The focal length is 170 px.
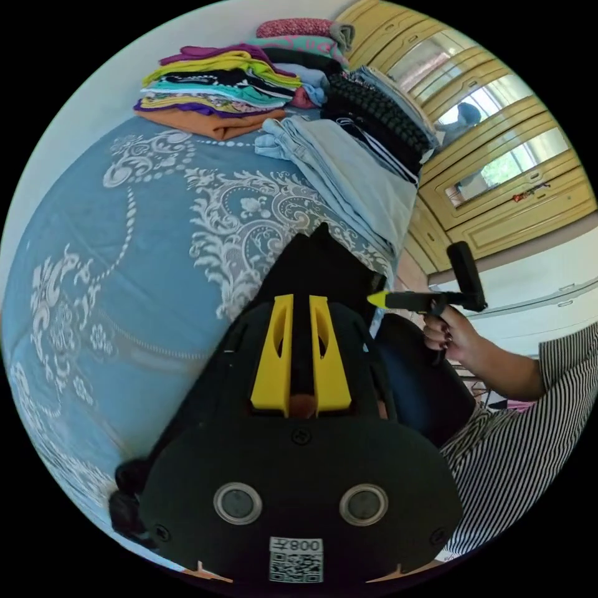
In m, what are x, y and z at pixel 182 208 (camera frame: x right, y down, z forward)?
(-0.232, -0.185, 0.266)

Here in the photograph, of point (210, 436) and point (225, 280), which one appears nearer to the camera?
point (210, 436)

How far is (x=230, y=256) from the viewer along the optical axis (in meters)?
0.308

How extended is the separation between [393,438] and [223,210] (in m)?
0.408

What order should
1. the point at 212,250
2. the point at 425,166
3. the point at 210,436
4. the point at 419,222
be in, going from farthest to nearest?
the point at 419,222 → the point at 425,166 → the point at 212,250 → the point at 210,436

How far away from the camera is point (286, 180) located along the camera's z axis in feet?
1.265

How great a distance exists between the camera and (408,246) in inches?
66.66

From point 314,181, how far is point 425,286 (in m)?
2.048

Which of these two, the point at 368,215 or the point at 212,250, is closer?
the point at 212,250

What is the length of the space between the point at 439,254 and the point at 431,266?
0.205 m

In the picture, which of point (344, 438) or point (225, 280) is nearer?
point (344, 438)

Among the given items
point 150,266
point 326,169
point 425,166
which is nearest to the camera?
point 150,266

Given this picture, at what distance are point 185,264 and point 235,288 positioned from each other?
100 mm

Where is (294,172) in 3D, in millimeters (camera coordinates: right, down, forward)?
(-20, -357, 400)

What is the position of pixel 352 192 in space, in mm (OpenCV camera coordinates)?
(139, -302, 410)

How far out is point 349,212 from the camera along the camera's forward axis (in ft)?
1.428

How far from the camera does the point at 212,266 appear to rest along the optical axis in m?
0.290

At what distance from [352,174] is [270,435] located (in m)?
0.581

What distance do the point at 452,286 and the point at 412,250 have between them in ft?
2.070

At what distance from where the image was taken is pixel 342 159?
1.363 ft

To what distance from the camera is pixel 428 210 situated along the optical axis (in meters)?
1.254

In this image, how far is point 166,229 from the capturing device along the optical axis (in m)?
0.244

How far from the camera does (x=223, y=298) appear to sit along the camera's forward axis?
29.0 cm
